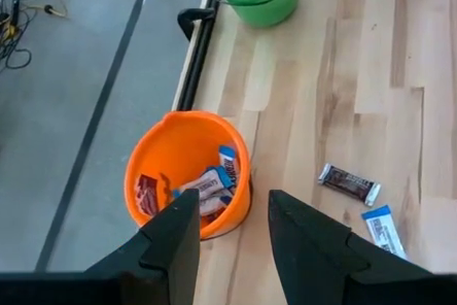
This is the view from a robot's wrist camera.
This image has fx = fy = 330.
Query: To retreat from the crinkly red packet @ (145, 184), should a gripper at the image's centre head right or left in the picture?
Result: right
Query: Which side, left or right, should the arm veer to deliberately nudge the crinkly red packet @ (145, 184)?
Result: left
